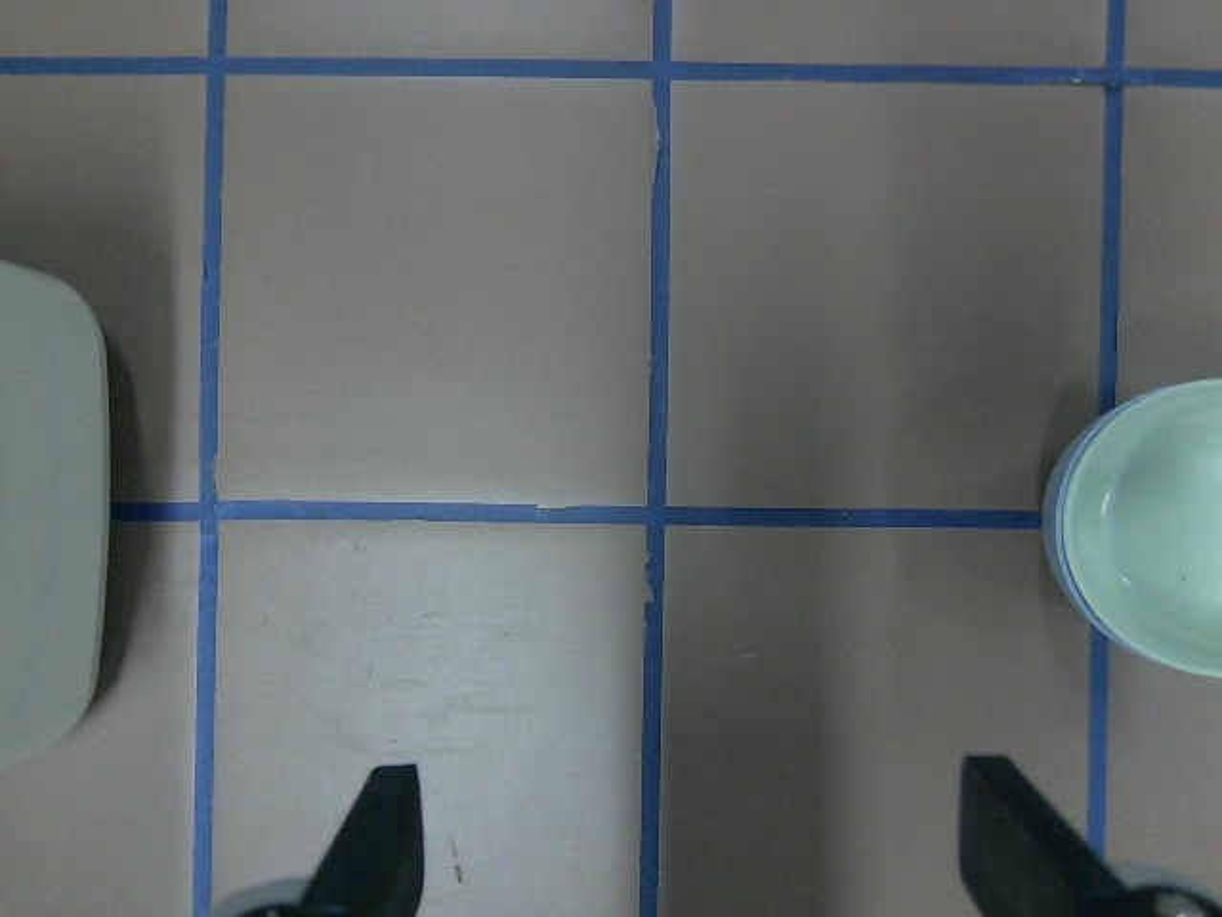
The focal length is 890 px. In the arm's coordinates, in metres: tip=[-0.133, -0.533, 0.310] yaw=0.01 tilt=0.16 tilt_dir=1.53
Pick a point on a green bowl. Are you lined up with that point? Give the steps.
Green bowl: at (1135, 488)
Spot straight below the gripper: (641, 595)
Offset right in the image ~ 0.262 m
Offset up in the image ~ 0.051 m
Image right, in the arm's axes = (cos(yaw), sin(yaw)) = (cos(0.01), sin(0.01)) = (1.000, 0.010)
Image up, in the arm's axes = (-sin(yaw), cos(yaw)) = (-0.010, 1.000)
Move = offset right * image right + offset up * image up = 0.262 * (1.000, 0.010) + 0.051 * (-0.010, 1.000) = (0.261, 0.054) m
Goal = tip + move = (-0.133, -0.533) + (0.261, 0.054) = (0.128, -0.479) m
Distance to move = sqrt(0.261**2 + 0.054**2) = 0.267 m
Lined up (within 0.02 m)? 0.267 >= 0.02, so no
